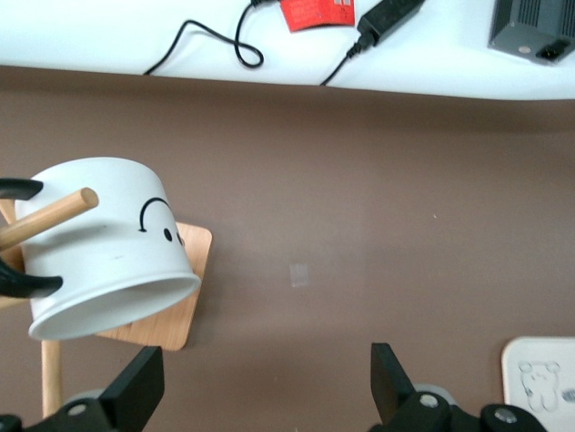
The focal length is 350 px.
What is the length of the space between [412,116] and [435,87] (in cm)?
7.3

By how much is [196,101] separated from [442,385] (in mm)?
525

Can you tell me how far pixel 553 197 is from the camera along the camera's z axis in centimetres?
53.2

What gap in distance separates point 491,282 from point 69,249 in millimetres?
522

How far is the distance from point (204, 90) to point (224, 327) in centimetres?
33.8

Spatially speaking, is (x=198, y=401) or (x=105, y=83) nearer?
(x=198, y=401)

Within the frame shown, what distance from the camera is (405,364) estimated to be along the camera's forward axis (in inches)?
18.49

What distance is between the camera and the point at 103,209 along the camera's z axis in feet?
0.647

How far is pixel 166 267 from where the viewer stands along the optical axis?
0.201 m

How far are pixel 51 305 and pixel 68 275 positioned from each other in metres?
0.017

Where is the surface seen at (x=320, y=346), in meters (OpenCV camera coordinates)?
(0.044, 0.174, 0.465)

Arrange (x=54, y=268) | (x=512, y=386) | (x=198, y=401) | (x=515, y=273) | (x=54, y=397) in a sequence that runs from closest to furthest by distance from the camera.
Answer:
(x=54, y=268) < (x=54, y=397) < (x=198, y=401) < (x=512, y=386) < (x=515, y=273)

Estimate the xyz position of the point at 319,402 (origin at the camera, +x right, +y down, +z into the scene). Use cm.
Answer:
(4.2, 24.1, 45.2)

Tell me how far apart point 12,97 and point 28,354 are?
34.8 centimetres

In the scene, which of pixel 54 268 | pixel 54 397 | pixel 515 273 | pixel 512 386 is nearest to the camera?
pixel 54 268

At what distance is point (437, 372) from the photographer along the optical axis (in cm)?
47.0

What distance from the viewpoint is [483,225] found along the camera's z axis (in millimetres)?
515

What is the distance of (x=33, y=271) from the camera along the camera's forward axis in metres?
0.183

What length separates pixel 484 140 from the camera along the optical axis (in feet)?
1.770

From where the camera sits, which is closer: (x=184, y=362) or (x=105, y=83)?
(x=184, y=362)

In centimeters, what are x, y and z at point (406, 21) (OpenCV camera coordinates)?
(19.3, -31.6, 57.0)

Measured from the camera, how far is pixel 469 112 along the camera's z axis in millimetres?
546

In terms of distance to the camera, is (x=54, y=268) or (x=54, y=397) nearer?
(x=54, y=268)
